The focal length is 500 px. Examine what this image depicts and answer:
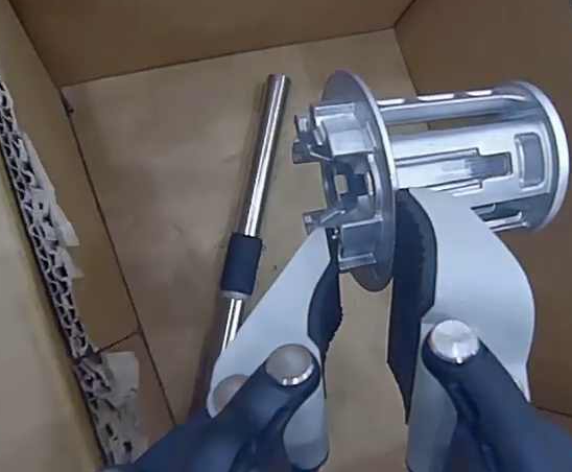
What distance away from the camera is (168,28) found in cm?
27.5

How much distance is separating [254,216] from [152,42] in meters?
0.110

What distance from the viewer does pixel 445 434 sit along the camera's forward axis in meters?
0.085

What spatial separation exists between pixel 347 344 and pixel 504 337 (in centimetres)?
23.1

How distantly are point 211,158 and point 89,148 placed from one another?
0.210 feet

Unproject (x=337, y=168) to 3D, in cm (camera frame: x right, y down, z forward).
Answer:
(1.3, -1.6, 13.6)

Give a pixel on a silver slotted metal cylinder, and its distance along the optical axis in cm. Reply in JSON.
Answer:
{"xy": [465, 160], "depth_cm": 13.5}

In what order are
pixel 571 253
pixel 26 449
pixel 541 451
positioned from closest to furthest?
1. pixel 541 451
2. pixel 26 449
3. pixel 571 253

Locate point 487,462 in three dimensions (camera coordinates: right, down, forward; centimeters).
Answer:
(2.9, 3.4, 7.1)

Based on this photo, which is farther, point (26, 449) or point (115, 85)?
point (115, 85)

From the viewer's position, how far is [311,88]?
330 mm

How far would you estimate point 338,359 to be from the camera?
31.3 cm

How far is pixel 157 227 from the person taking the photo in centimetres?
30.3

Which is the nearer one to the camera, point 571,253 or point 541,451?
point 541,451

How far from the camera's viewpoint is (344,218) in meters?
0.130

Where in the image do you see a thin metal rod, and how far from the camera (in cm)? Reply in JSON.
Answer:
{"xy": [255, 175], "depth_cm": 30.8}

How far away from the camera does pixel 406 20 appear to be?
0.329 meters

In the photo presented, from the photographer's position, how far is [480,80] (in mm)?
277

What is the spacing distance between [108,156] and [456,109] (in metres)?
0.218
